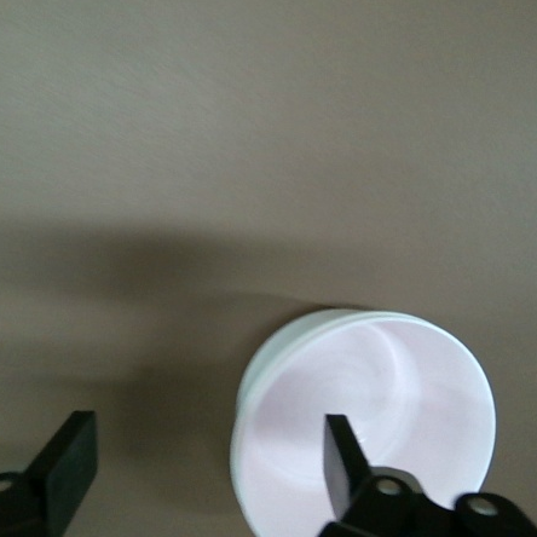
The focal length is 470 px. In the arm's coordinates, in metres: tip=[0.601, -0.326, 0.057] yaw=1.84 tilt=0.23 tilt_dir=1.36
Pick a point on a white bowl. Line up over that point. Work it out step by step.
White bowl: at (411, 391)
Spot straight below the gripper: (190, 355)
Gap right in the picture ≈ 0.106 m
Gap up in the picture ≈ -0.020 m
Picture right, in the arm's axes = (cos(yaw), sin(yaw)) = (cos(1.84), sin(1.84)) = (-0.266, 0.964)
Picture up, in the arm's axes = (-sin(yaw), cos(yaw)) = (-0.964, -0.266)
Move = gap right × picture right + gap up × picture up = 0.106 × (-0.266, 0.964) + (-0.020) × (-0.964, -0.266) = (-0.009, 0.108) m
Target = tip + move = (0.601, -0.326) + (-0.009, 0.108) = (0.592, -0.218) m
Distance to move = √((-0.009)² + 0.108²) = 0.108 m
Lined up to begin with (within 0.02 m)? 0.108 ≥ 0.02, so no
